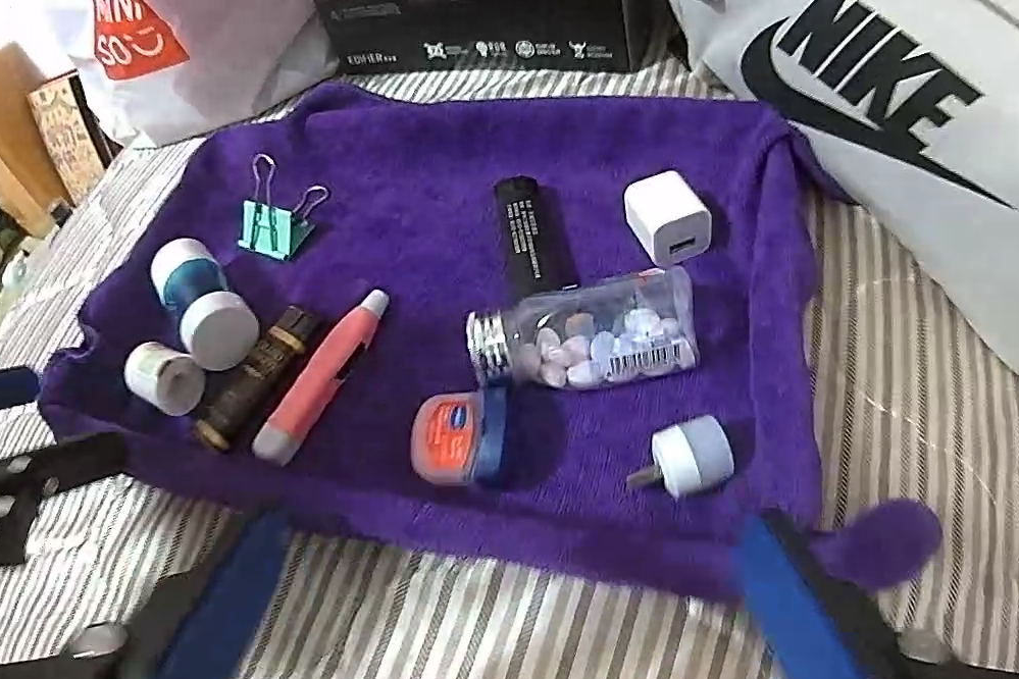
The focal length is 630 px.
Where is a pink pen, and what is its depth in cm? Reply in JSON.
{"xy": [333, 360], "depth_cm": 25.4}
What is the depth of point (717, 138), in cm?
26.3
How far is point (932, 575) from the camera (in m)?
0.168
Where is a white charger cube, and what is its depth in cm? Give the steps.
Position in the image: (666, 217)
Opposite edges: (649, 178), (689, 258)
Size in pixels = √((689 − 649)² + (258 − 178)²) = 89 px
Physical size ≈ 3.7 cm
Distance from the camera = focal length × physical size / size in pixels = 630 × 3.7 / 89 = 26.2 cm
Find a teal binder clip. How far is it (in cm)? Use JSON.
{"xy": [270, 231], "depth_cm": 31.1}
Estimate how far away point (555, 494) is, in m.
0.213
